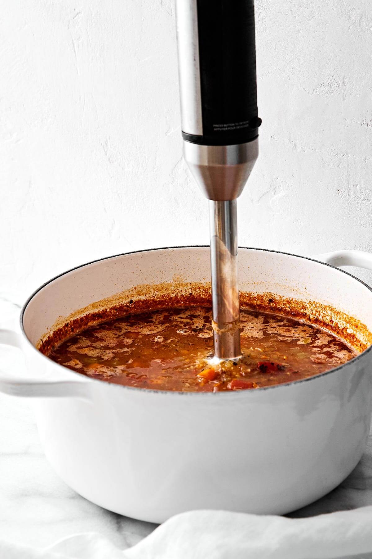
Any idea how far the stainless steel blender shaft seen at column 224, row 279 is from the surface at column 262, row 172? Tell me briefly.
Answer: About 35.5 cm.
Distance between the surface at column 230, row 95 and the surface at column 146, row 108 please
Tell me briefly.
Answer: Roughly 45.6 cm.
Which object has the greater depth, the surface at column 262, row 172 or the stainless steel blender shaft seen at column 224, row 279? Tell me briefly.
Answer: I think the surface at column 262, row 172.
